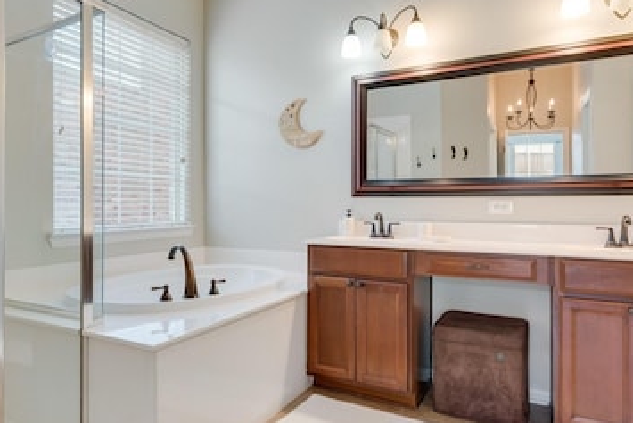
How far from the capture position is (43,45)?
204cm

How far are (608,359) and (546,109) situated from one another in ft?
4.19

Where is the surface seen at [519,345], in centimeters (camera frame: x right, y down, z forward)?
(96, 64, 237)

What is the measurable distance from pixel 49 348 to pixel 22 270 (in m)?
0.35

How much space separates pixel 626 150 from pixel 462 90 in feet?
2.82

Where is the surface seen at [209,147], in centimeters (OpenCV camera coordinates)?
(-88, -52, 354)

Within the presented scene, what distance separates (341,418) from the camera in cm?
242

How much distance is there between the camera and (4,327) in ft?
5.51

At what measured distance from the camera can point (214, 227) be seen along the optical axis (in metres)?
3.52

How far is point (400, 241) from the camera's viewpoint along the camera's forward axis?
2.61 metres

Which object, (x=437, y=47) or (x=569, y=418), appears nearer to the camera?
(x=569, y=418)

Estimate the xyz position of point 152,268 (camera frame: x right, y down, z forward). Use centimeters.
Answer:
(-116, 39, 307)

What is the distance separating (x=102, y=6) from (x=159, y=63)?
120cm

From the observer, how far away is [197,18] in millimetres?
3463

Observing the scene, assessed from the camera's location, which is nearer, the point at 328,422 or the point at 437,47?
the point at 328,422

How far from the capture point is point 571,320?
219 centimetres

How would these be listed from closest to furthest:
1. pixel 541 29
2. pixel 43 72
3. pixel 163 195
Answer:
pixel 43 72, pixel 541 29, pixel 163 195

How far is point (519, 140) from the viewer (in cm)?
266

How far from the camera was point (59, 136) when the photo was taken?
6.57ft

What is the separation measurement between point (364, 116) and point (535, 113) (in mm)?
961

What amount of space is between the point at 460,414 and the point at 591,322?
0.78 m

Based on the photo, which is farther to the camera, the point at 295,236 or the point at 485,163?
the point at 295,236

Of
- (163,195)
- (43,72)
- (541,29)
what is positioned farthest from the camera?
(163,195)
